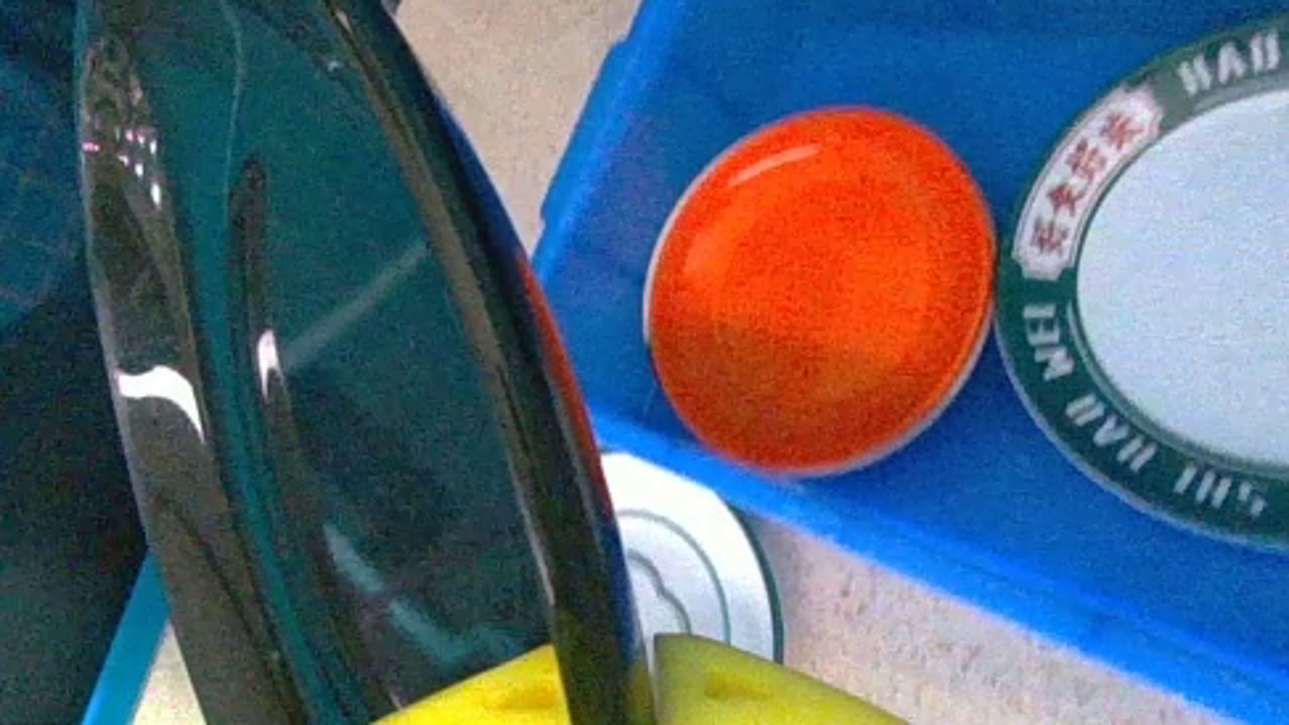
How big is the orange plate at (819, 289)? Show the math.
True size: about 15.0 cm
Edge pixels: (820, 112), (820, 474)
Size in the image = 474 - 112 = 362 px
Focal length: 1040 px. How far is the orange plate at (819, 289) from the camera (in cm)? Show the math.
Depth = focal length * true size / size in the image = 1040 * 15.0 / 362 = 43.1 cm
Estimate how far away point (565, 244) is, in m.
0.44
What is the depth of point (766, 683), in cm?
8.0
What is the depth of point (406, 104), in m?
0.07
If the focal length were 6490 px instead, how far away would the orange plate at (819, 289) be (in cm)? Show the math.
Depth = focal length * true size / size in the image = 6490 * 15.0 / 362 = 268.9 cm
